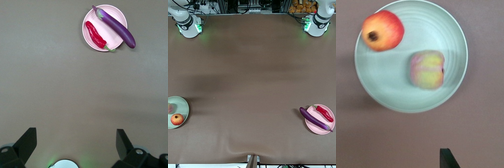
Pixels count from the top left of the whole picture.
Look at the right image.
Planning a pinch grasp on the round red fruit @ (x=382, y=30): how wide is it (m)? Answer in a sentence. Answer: A gripper closing on the round red fruit @ (x=382, y=30) needs an opening of about 0.071 metres.
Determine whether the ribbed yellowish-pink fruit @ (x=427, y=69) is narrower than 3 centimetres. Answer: no
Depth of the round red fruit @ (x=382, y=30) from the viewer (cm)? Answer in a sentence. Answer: In camera coordinates, the round red fruit @ (x=382, y=30) has a depth of 31.2 centimetres.
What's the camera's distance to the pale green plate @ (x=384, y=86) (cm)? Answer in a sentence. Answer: From the lens, the pale green plate @ (x=384, y=86) is about 42.1 centimetres away.
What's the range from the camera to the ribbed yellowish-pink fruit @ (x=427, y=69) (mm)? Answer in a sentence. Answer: The camera sees the ribbed yellowish-pink fruit @ (x=427, y=69) at a depth of 339 millimetres.
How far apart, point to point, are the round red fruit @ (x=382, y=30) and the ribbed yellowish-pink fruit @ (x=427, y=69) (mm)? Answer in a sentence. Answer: Measured point to point, the round red fruit @ (x=382, y=30) and the ribbed yellowish-pink fruit @ (x=427, y=69) are 101 millimetres apart.
